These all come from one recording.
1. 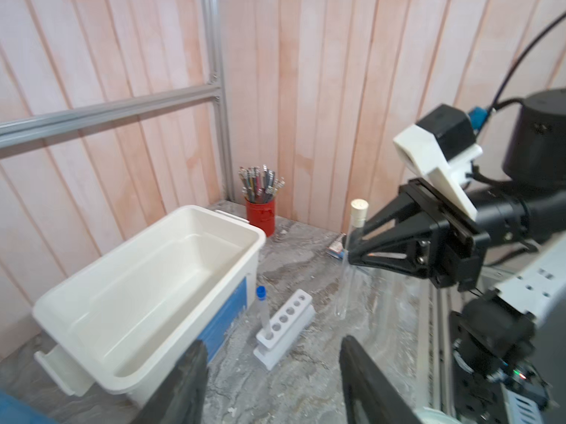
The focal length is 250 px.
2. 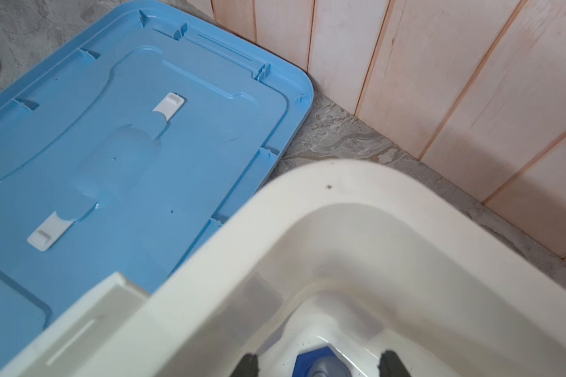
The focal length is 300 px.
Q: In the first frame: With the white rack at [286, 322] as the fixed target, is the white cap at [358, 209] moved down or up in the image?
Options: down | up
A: down
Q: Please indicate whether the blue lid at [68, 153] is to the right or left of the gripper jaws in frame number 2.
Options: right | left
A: left
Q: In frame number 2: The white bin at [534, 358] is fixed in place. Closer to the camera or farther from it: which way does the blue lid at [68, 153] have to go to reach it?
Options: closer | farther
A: closer
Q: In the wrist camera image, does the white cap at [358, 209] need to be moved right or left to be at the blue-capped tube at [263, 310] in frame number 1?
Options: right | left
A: left
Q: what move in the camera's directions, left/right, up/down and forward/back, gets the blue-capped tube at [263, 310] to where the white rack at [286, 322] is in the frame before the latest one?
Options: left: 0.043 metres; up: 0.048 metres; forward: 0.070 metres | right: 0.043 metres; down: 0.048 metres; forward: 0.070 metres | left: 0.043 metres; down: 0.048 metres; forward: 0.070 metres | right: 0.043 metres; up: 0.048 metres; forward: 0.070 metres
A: right: 0.043 metres; down: 0.048 metres; forward: 0.070 metres
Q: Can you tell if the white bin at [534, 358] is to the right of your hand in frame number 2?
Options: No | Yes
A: Yes
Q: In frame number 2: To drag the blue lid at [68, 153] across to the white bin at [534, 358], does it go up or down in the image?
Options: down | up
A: down
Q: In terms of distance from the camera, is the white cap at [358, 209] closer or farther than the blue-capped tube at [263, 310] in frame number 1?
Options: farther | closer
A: closer
